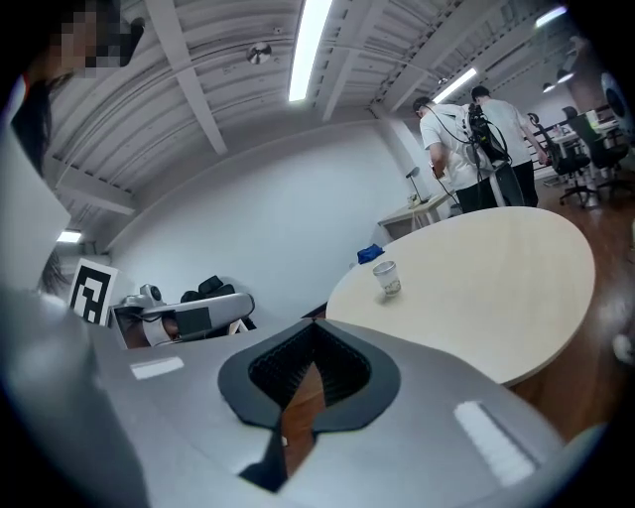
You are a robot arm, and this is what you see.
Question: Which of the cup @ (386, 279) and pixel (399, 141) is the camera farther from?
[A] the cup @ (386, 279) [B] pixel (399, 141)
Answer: B

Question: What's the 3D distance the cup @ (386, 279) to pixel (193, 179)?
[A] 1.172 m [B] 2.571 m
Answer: B

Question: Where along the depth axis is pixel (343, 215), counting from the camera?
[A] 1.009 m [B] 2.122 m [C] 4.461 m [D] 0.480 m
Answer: B

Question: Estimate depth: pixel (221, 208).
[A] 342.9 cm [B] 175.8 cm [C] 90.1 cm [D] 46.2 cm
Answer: B

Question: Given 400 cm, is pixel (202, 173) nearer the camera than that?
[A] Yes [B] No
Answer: A

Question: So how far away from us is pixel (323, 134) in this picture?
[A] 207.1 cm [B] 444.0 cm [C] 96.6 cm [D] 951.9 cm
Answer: A

